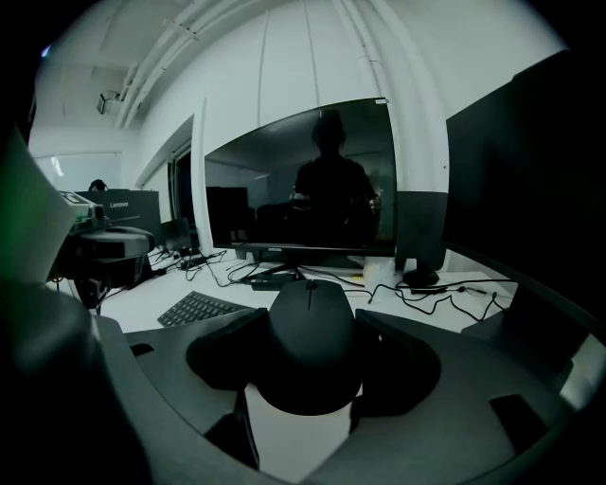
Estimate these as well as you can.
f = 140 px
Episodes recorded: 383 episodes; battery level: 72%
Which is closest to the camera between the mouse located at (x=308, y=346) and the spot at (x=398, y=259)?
the mouse located at (x=308, y=346)

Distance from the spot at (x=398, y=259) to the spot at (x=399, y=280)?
about 2.6 inches

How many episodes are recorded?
383 episodes

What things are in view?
A computer mouse, a keyboard, several monitors, a Lenovo box, cables and a white desk are in view.

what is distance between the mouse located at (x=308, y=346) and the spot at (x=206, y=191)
about 23.9 inches

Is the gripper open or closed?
The gripper is partly open, with its fingers on either side of the mouse.

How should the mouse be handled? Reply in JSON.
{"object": "mouse", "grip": "hold it gently by its sides", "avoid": "pressing the buttons or wheel"}

